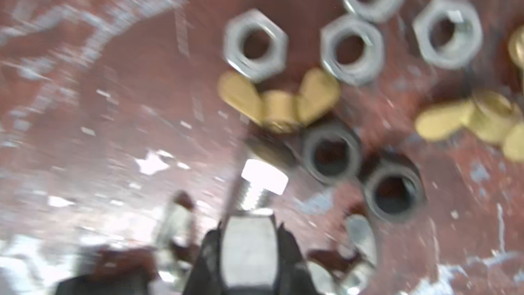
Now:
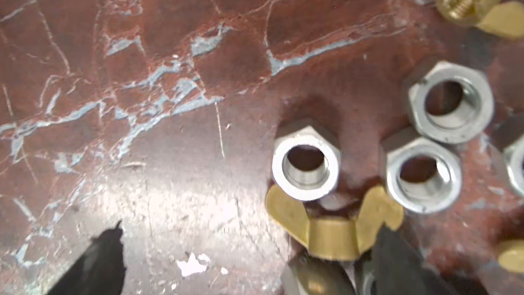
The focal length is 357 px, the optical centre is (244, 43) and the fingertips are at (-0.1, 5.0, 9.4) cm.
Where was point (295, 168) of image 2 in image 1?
[247, 53]
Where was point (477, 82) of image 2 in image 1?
out of view
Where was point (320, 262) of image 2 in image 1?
[268, 138]
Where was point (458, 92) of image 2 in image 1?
out of view
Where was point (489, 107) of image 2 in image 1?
out of view
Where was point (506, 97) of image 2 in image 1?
out of view
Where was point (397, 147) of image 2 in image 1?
[329, 23]
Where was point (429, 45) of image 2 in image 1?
out of view
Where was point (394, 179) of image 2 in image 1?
[329, 53]
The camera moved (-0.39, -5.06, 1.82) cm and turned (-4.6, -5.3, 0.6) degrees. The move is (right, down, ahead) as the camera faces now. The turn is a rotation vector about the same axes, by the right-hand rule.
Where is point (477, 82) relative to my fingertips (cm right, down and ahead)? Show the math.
Match in image 1: out of view, so can't triangulate
Depth by eye ~ 11.1 cm
Right of the camera = (x - centre x) * depth / focal length = (477 - 244) * 11.1 / 357 = 7.2 cm
Down from the camera = (y - centre y) * depth / focal length = (82 - 43) * 11.1 / 357 = 1.2 cm
Offset = (right, down, depth) - fingertips = (7.2, 1.2, 11.1) - (-0.1, 5.0, 9.4) = (7.3, -3.8, 1.7) cm
Between the fingers? no
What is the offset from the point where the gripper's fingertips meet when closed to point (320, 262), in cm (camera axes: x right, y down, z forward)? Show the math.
Match in image 1: (268, 138)
Lens distortion: small
With the camera's turn undone = (268, 138) rotated by (4.6, 5.3, -0.6) degrees = (302, 108)
Disparity in y = 108 - 262 = -154 px
Pixels from centre = 108 - 43 = 65 px
Depth = (focal length * move down - pixels from centre * move ahead) / disparity = (357 * (-5.06) - 65 * 1.82) / (-154) = (-1806.42 - 118.3) / (-154) = -1924.72 / (-154) = 12.5 cm
Right of the camera ~ 2.7 cm
Down from the camera ~ 7.2 cm
Offset = (right, down, depth) - fingertips = (2.7, 7.2, 12.5) - (-0.1, 5.0, 9.4) = (2.8, 2.2, 3.1) cm
Between the fingers? no
